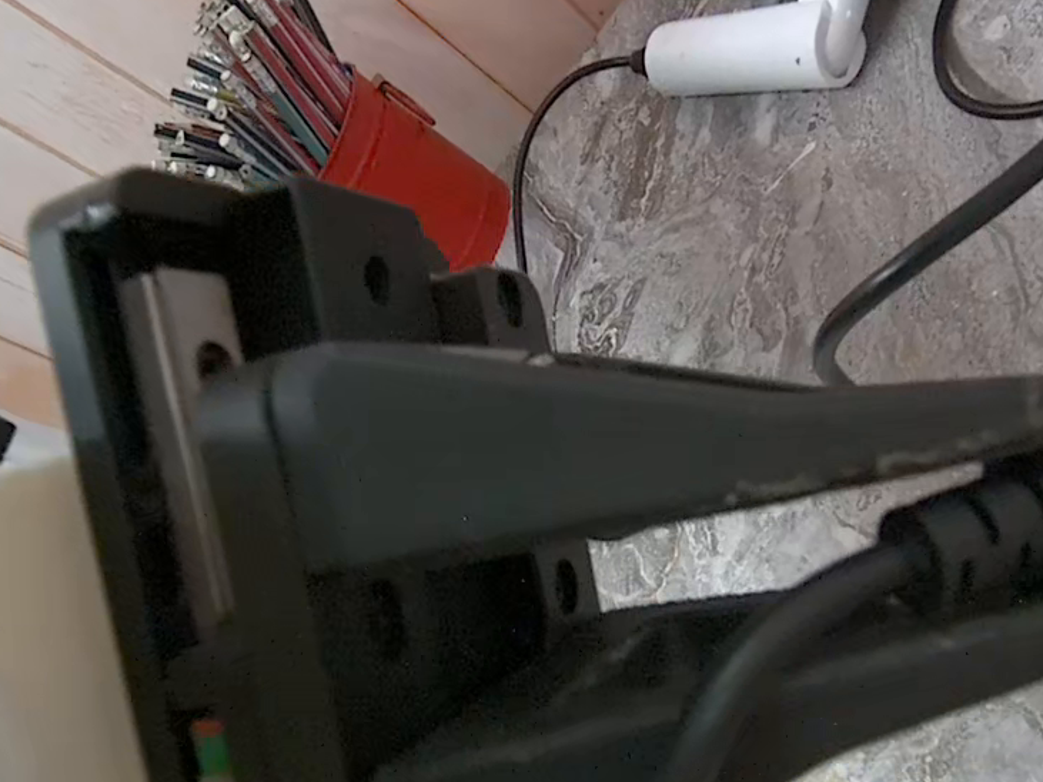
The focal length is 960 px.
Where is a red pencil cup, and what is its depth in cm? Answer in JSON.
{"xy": [390, 157], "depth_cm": 53.9}
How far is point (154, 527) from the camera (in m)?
0.089
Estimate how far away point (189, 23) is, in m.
0.588
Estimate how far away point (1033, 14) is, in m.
0.357
